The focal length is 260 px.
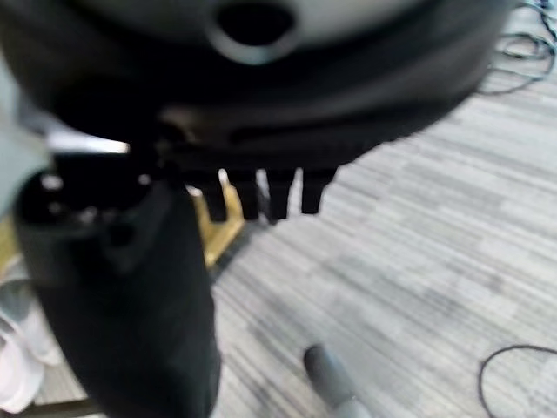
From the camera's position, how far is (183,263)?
75mm

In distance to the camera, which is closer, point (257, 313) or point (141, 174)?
point (141, 174)

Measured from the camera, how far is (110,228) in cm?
5.7

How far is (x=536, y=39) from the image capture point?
682 millimetres

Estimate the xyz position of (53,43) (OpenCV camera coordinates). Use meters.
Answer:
(-0.034, -0.027, 0.039)

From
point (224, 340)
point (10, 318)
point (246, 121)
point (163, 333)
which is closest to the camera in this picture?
point (246, 121)

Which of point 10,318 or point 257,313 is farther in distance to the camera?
point 257,313

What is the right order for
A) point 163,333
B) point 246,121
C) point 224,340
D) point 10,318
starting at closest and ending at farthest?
point 246,121, point 163,333, point 10,318, point 224,340

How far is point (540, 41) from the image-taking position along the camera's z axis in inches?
26.68

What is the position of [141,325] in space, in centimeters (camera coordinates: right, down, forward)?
(-3.6, 2.8, 6.9)

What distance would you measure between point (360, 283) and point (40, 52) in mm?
589

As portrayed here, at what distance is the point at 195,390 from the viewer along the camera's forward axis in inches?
3.68

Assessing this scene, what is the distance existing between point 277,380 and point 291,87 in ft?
1.968

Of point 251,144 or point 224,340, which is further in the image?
point 224,340

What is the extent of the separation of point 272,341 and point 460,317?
1.215 ft

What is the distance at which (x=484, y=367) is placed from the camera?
1.469 ft

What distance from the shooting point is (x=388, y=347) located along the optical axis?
1.640 feet

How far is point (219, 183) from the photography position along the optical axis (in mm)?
93

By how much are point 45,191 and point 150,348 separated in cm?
4.9

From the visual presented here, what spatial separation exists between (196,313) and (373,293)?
533 millimetres

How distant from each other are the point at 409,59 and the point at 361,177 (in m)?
0.667

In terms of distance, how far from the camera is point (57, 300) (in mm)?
61

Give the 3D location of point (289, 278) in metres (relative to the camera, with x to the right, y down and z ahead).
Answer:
(0.026, 0.141, 0.614)
